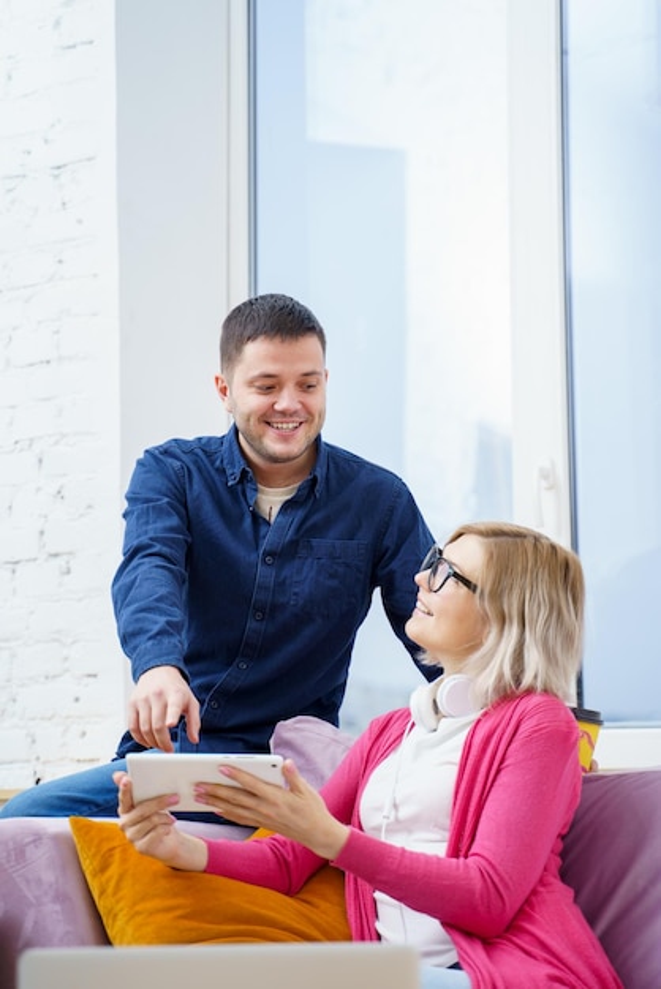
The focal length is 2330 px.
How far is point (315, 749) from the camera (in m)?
3.710
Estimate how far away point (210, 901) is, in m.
3.248
